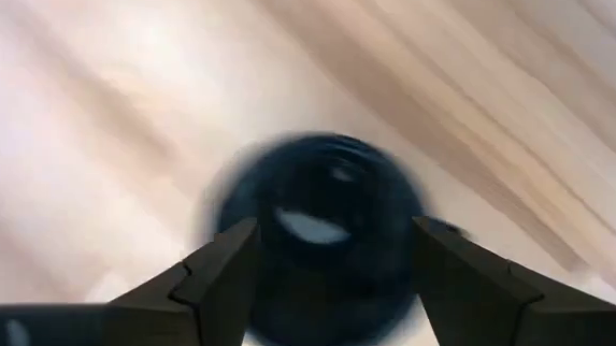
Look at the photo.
Does the gap between the lens and the spot at column 56, row 229 exceed 130 millimetres? Answer yes or no.
yes
please estimate depth for the spot at column 567, row 163
The depth is 236 millimetres.
Seen from the camera, which is farther off, the spot at column 153, row 268 or the spot at column 448, row 301?
That's the spot at column 153, row 268.
Can you tell if the spot at column 213, row 275 is closer to the camera than the spot at column 238, row 33? Answer yes or no.
yes
distance camera the spot at column 450, row 172
Depth: 237 millimetres.
